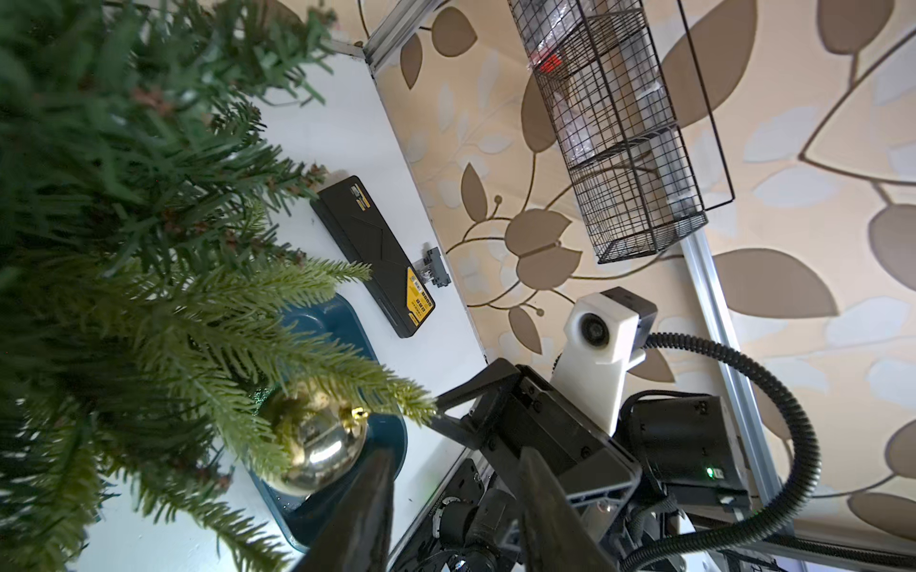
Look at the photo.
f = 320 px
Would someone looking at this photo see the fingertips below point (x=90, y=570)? No.
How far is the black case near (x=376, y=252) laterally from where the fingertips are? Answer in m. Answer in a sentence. The left-right offset of the black case near (x=376, y=252) with respect to the end effector is 0.127 meters to the left.
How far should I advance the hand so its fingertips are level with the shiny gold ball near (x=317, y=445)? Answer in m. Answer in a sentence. The gripper's remaining advance to be level with the shiny gold ball near (x=317, y=445) is 0.042 meters.
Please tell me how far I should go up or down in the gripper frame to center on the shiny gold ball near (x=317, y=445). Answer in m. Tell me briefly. Move the gripper 0.045 meters down.
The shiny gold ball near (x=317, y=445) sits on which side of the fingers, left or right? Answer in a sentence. Relative to the gripper, the shiny gold ball near (x=317, y=445) is on the left.
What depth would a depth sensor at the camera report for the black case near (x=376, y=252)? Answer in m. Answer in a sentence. The black case near (x=376, y=252) lies at roughly 0.504 meters from the camera.
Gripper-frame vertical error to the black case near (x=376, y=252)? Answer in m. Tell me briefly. The gripper should go 0.097 meters down.
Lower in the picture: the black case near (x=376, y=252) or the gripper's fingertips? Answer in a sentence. The gripper's fingertips are lower in the picture.
